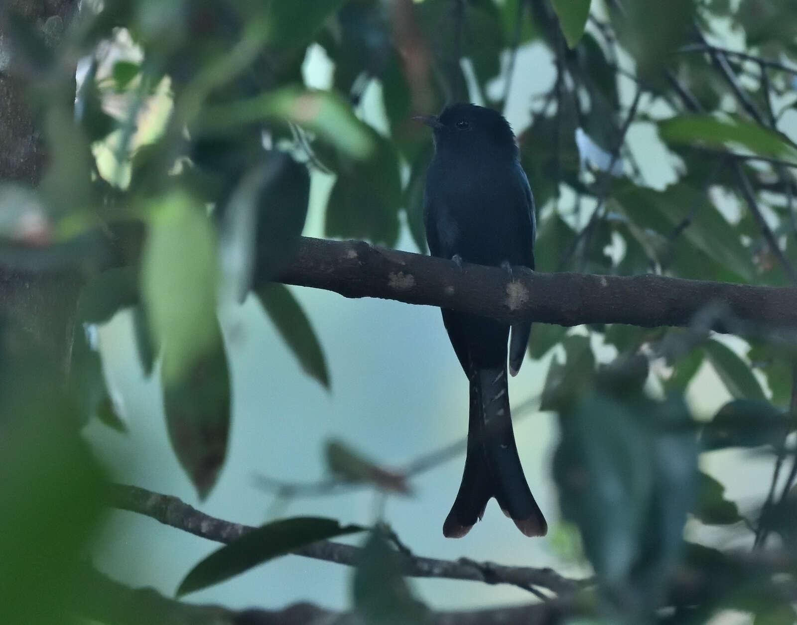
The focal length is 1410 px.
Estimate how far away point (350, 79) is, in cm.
64.9
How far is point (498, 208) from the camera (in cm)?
78.5
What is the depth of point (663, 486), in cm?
33.0
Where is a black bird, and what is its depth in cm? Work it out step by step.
Location: (493, 237)
Endpoints: (471, 107), (525, 534)
Span in the image = √((525 − 471)² + (534 − 107)²) = 430 px
Real span ≈ 24.0 cm
Distance = focal length × real span ÷ span in the image = 1410 × 24.0 ÷ 430 = 78.7 cm
